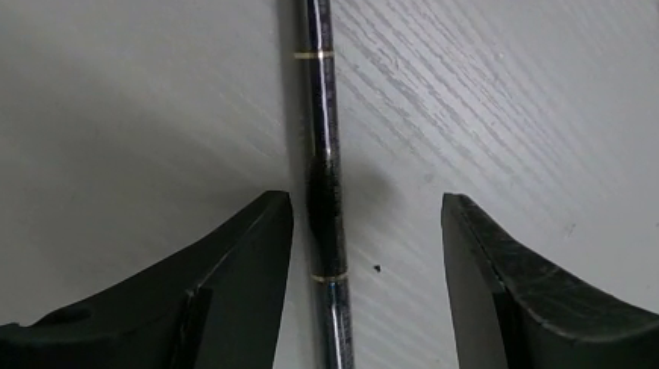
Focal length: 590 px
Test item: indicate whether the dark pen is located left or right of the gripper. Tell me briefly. Pretty sure it's left.
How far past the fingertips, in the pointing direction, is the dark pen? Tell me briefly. 1.1 centimetres from the fingertips.
